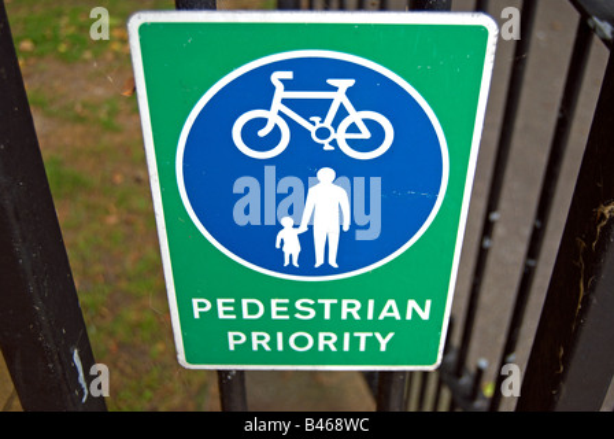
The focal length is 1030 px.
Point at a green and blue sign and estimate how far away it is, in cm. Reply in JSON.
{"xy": [310, 181], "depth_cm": 86.9}
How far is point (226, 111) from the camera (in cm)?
83.8
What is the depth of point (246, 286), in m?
0.946
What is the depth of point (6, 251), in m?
0.900
